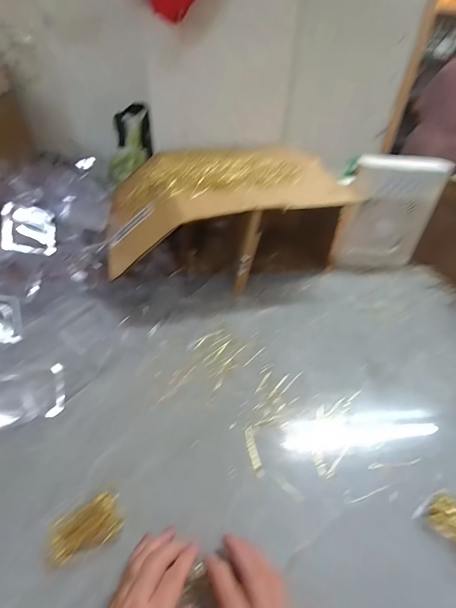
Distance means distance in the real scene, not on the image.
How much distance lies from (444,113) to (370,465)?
2.415m

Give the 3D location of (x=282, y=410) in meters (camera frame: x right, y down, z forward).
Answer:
(0.081, 0.159, 0.463)

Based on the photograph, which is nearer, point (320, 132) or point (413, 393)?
point (413, 393)

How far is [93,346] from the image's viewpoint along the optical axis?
53.7 centimetres

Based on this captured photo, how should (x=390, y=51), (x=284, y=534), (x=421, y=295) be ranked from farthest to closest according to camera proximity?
(x=390, y=51) → (x=421, y=295) → (x=284, y=534)

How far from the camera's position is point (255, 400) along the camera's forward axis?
474 millimetres

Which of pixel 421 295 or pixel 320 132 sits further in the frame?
pixel 320 132

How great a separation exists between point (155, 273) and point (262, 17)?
626mm

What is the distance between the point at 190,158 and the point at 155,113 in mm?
191

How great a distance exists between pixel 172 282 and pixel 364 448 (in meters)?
0.487

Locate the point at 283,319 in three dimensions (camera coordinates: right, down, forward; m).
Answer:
(0.111, 0.032, 0.614)

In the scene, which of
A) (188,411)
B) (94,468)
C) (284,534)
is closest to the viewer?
(284,534)

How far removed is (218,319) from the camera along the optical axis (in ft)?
2.037

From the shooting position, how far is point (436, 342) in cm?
59.2

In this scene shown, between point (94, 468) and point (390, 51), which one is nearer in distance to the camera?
point (94, 468)

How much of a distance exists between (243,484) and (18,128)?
3.213 feet

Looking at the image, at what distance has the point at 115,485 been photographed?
37.3cm

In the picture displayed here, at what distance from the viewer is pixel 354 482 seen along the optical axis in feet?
1.275

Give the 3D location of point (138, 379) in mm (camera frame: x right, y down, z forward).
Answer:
(-145, 122, 497)

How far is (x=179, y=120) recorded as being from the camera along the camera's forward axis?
2.590 feet

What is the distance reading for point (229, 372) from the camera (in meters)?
0.512

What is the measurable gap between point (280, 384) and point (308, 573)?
9.16 inches

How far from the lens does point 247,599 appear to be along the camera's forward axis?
0.270 metres
